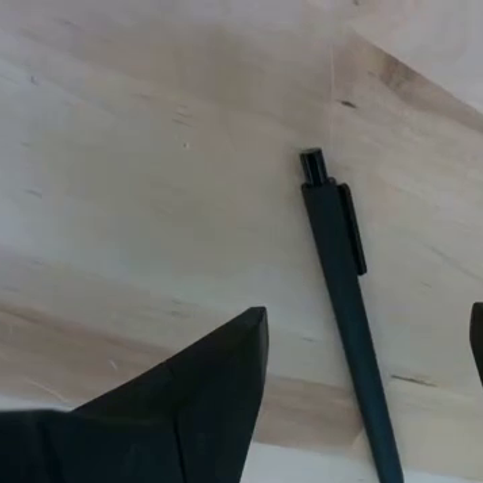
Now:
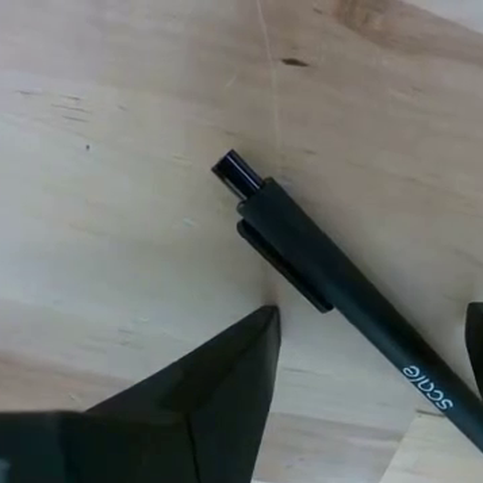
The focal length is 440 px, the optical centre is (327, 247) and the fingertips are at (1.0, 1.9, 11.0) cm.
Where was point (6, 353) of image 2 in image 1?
[62, 319]
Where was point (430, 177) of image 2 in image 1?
[423, 193]
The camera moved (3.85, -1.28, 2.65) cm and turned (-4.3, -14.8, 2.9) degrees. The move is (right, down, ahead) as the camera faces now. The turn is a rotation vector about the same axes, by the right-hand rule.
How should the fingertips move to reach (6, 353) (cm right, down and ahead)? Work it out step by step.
Same point in image 1: (62, 319)
Lens distortion: small
With the camera's turn undone = (62, 319) rotated by (4.3, 14.8, -2.9) degrees = (203, 289)
Shift in x = 203 - 6 = 197 px
Pixels from centre = 203 - 327 = -124 px
Depth = (focal length × move right - pixels from centre × move ahead) / shift = (440 × 3.85 - (-124) × 2.65) / 197 = (1694 - (-328.6)) / 197 = 2022.6 / 197 = 10.3 cm
Right of the camera = (x - centre x) × depth / focal length = (6 - 327) × 10.3 / 440 = -7.5 cm
Down from the camera = (y - centre y) × depth / focal length = (353 - 247) × 10.3 / 440 = 2.5 cm
From the fingertips = (right, down, depth) - fingertips = (-7.5, 2.5, 10.3) - (1.0, 1.9, 11.0) = (-8.5, 0.6, -0.7) cm
Would the fingertips close on that exact spot? no
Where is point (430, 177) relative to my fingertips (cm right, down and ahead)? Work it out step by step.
Same point in image 1: (423, 193)
Lens distortion: small
With the camera's turn undone = (423, 193) rotated by (4.3, 14.8, -2.9) degrees = (550, 143)
Shift in x = 550 - 430 = 120 px
Pixels from centre = 550 - 327 = 223 px
Depth = (focal length × move right - pixels from centre × move ahead) / shift = (440 × 3.85 - 223 × 2.65) / 120 = (1694 - 590.95) / 120 = 1103.05 / 120 = 9.2 cm
Right of the camera = (x - centre x) × depth / focal length = (430 - 327) × 9.2 / 440 = 2.2 cm
Down from the camera = (y - centre y) × depth / focal length = (177 - 247) × 9.2 / 440 = -1.5 cm
From the fingertips = (right, down, depth) - fingertips = (2.2, -1.5, 9.2) - (1.0, 1.9, 11.0) = (1.2, -3.4, -1.8) cm
Would the fingertips close on that exact spot? no
